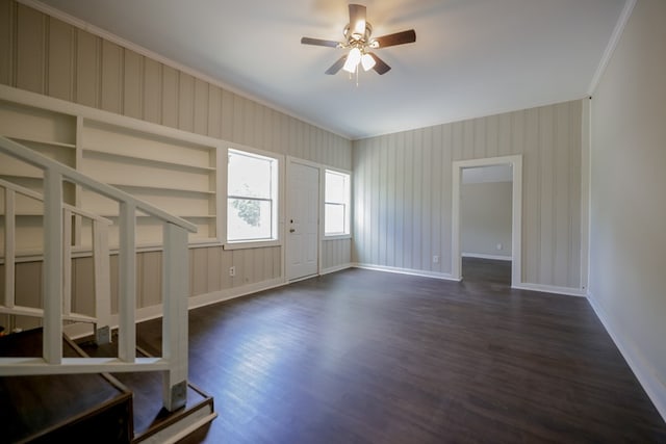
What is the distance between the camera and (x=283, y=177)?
444 cm

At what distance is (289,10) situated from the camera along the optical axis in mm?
2303

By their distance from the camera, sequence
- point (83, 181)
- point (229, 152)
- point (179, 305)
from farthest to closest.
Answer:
point (229, 152) > point (179, 305) > point (83, 181)

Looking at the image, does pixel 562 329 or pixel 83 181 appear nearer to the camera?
pixel 83 181

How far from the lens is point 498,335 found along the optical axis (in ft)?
8.52

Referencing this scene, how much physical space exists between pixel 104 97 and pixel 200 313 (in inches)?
95.2

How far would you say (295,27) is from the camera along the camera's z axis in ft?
8.22

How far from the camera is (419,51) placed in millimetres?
2801

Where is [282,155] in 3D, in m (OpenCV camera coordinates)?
(-0.82, -1.08, 4.43)

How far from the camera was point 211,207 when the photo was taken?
361 cm

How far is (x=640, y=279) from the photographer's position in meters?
1.98

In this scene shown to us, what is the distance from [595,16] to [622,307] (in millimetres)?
2475

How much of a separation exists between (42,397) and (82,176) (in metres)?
1.09

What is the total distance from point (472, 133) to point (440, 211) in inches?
55.9

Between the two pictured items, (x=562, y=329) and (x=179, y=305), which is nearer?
(x=179, y=305)

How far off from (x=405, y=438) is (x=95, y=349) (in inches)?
90.2

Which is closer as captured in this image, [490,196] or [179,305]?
[179,305]

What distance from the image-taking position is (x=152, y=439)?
129cm

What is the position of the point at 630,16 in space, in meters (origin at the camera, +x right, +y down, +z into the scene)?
(2.41, -1.67, 2.22)

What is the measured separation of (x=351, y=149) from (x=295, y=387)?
16.8 ft

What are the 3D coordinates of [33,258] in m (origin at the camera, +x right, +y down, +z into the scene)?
(-2.47, 0.30, 2.26)

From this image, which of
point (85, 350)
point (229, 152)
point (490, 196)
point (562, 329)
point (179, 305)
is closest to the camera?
point (179, 305)

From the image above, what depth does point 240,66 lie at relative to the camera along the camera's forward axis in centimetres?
317
